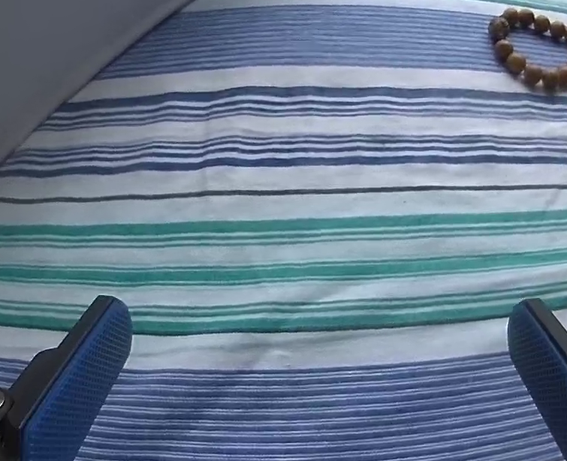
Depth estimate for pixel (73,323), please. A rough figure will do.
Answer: 18 centimetres.
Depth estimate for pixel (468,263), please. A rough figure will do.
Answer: 19 centimetres.
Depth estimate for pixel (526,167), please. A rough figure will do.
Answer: 21 centimetres.
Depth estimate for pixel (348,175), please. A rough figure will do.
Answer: 21 centimetres.
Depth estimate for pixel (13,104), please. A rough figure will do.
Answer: 20 centimetres.
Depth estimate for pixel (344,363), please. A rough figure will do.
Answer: 17 centimetres.
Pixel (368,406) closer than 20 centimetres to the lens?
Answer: Yes.
